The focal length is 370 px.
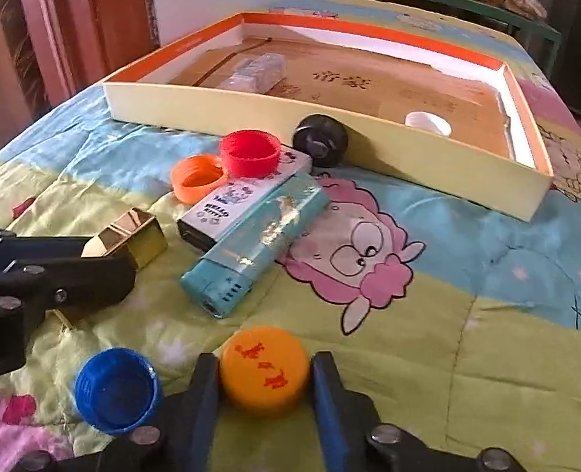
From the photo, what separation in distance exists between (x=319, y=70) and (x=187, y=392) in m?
0.286

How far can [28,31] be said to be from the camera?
0.338m

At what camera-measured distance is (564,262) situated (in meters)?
0.164

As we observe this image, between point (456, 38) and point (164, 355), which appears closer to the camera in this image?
point (164, 355)

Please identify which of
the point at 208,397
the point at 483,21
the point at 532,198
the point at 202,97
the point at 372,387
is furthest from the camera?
the point at 483,21

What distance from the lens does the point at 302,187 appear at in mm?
174

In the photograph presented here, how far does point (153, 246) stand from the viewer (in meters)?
0.155

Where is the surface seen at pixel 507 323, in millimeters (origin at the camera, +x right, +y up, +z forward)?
(95, -36, 138)

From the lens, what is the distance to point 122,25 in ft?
1.126

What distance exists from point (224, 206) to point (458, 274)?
0.364 ft

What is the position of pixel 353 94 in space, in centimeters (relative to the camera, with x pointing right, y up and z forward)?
(4.9, 11.0, 27.1)

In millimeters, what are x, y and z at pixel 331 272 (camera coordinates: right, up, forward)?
(17, -15, 155)

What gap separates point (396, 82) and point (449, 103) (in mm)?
48

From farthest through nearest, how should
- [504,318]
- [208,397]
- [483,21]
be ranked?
[483,21], [504,318], [208,397]

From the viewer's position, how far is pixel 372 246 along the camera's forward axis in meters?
0.163

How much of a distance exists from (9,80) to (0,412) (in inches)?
21.41

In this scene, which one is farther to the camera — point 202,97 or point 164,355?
point 202,97

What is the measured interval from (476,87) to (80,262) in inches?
14.24

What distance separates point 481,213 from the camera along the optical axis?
0.186 meters

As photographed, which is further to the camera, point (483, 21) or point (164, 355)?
point (483, 21)

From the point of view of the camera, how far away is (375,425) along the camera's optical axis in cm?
8.3

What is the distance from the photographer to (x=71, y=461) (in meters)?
0.064

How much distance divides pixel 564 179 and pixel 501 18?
1102 millimetres
